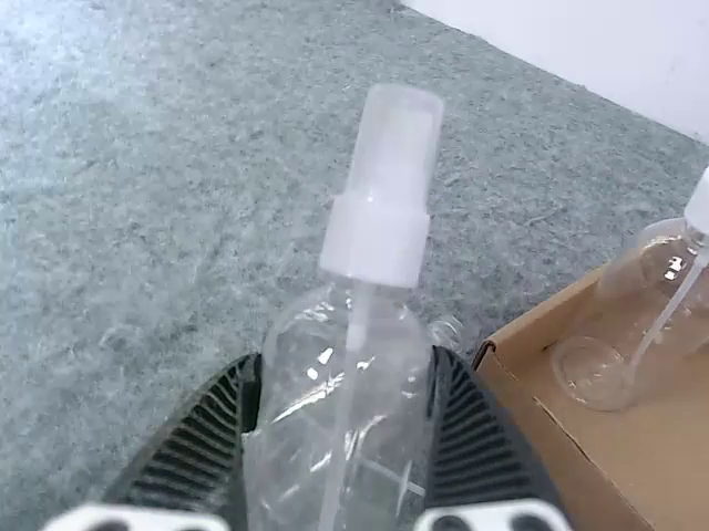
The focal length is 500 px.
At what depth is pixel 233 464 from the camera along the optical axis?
91 millimetres

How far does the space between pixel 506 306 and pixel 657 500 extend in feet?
0.441

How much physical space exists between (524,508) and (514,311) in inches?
10.58

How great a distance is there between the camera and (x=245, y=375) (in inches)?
4.56

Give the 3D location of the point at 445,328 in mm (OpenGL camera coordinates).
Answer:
(52, -39, -315)

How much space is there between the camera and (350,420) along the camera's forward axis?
12.4cm

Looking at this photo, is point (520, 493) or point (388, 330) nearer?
point (520, 493)

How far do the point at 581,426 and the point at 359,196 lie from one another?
24.2cm

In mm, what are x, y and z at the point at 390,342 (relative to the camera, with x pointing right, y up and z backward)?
(7, -19, -124)

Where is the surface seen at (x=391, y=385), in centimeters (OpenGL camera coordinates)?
(0.7, -3.0, -12.5)

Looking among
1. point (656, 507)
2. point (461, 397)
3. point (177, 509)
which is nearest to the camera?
point (177, 509)

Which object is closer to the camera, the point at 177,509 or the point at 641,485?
the point at 177,509

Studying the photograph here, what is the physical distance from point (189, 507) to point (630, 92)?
1.818 feet

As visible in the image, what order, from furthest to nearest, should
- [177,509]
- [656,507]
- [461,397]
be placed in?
[656,507] > [461,397] > [177,509]

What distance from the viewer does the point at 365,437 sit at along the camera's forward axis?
12.5cm

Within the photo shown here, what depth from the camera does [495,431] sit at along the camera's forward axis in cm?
9.5

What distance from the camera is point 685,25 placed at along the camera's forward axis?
0.440 metres

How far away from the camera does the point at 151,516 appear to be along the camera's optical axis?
2.88 inches

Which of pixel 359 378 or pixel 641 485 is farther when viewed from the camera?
pixel 641 485

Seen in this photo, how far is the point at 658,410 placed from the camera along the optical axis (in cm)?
30.1

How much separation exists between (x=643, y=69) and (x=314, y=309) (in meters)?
0.496

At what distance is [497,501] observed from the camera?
0.080 meters
